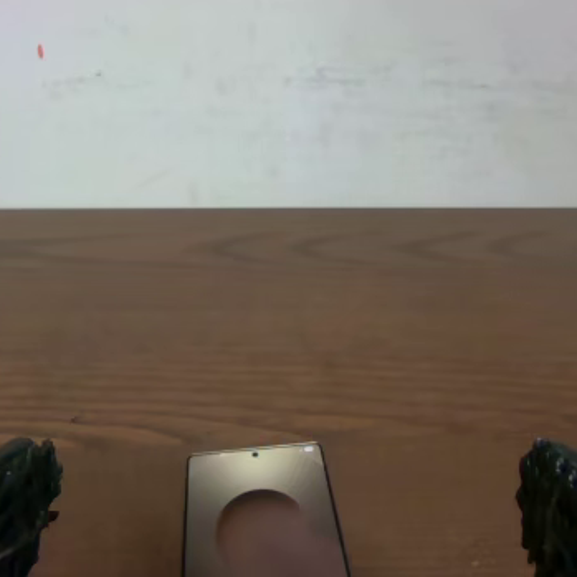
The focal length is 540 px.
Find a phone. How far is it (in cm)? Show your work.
Position in the image: (262, 528)
Opposite edges: (185, 510), (334, 510)
Size in the image = 334 − 185 = 149 px
Real size ≈ 7.5 cm
Distance = focal length × real size ÷ size in the image = 540 × 7.5 ÷ 149 = 27.2 cm
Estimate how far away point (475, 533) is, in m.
0.272
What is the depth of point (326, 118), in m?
0.576
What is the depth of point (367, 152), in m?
0.599
